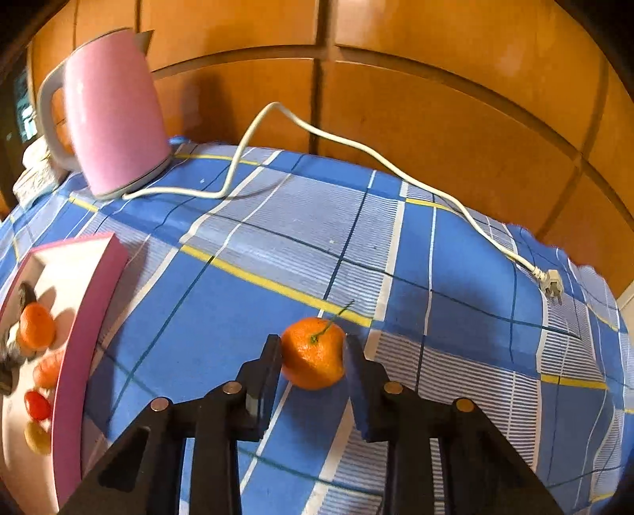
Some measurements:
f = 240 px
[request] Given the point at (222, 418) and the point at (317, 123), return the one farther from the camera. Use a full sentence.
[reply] Of the point at (222, 418) and the point at (317, 123), the more remote from the camera is the point at (317, 123).
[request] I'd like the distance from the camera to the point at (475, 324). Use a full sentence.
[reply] The distance from the camera to the point at (475, 324) is 162 millimetres.
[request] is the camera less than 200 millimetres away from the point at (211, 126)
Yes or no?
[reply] No.
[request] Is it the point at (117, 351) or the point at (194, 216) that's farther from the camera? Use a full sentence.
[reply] In terms of distance to the camera, between the point at (117, 351) and the point at (194, 216) the larger belongs to the point at (194, 216).
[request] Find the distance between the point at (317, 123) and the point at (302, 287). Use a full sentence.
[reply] The vector from the point at (317, 123) to the point at (302, 287) has a length of 243 millimetres.
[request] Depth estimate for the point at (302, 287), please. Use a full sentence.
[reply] The scene depth at the point at (302, 287) is 172 millimetres.
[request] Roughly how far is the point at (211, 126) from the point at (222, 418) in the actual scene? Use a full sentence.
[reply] The actual distance between the point at (211, 126) and the point at (222, 418) is close to 412 millimetres.
